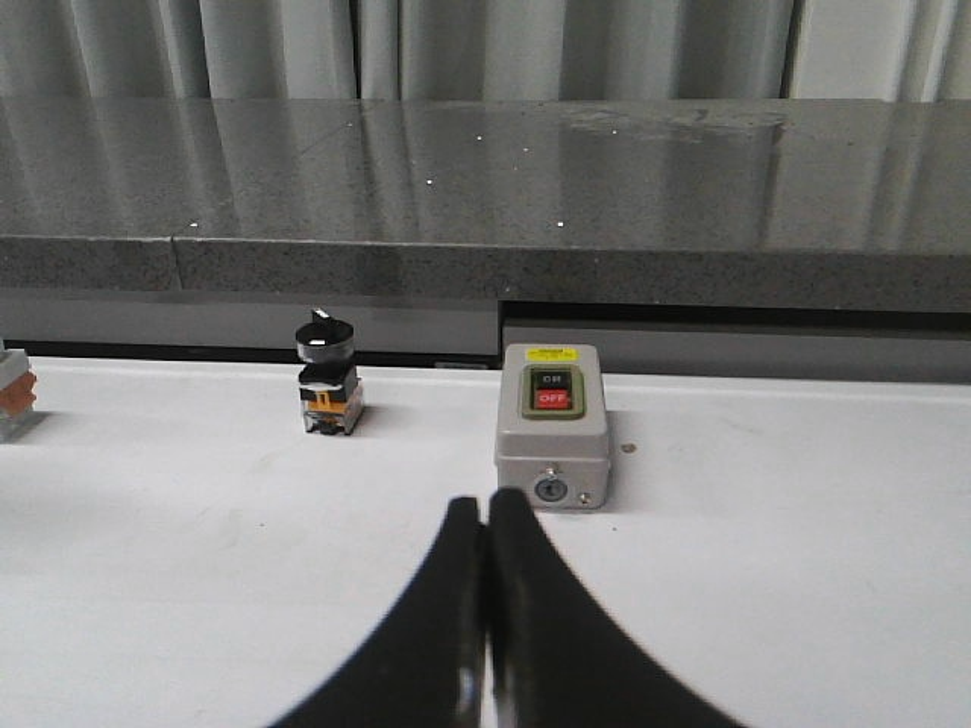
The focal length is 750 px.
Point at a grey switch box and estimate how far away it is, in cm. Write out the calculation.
Position in the image: (551, 431)
Edge pixels: (498, 426), (607, 426)
Apparent size = 607 - 498 = 109 px
True size: about 5.5 cm
Distance from the camera = focal length * true size / apparent size = 750 * 5.5 / 109 = 37.8 cm
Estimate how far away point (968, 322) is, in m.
0.492
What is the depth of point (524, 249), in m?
0.486
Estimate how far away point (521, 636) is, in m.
0.075
